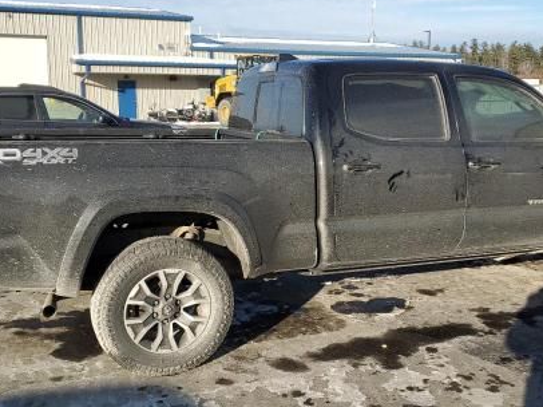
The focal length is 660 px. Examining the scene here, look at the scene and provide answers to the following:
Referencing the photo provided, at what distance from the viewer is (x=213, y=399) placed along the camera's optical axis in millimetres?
3757

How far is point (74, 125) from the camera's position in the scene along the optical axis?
9.96 metres

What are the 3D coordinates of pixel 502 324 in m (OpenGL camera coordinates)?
(1.77, -0.93, -4.97)

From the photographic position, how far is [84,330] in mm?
4857

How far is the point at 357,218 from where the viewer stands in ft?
14.6

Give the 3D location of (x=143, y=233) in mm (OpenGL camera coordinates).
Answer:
(-864, -205, -4465)

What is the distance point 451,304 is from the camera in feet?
17.8

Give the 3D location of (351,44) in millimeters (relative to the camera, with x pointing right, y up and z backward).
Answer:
(5167, 10259, -42503)

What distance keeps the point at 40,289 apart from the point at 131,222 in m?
0.71

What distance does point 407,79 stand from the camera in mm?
4772

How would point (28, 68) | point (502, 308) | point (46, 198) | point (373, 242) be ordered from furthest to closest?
point (28, 68) > point (502, 308) > point (373, 242) > point (46, 198)

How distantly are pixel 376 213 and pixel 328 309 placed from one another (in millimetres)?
1162

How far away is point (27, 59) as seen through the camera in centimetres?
3133

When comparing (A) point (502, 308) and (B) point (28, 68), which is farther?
(B) point (28, 68)

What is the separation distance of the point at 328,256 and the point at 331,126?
0.87 metres

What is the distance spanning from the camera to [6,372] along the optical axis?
410 centimetres

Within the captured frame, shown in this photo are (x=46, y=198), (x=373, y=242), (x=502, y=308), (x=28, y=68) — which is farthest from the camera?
(x=28, y=68)

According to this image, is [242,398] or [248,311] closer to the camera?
[242,398]

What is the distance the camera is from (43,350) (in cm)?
447

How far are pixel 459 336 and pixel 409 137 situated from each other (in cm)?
150

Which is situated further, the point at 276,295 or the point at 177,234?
the point at 276,295

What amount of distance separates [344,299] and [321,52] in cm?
3267

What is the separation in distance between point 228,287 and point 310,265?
0.60m
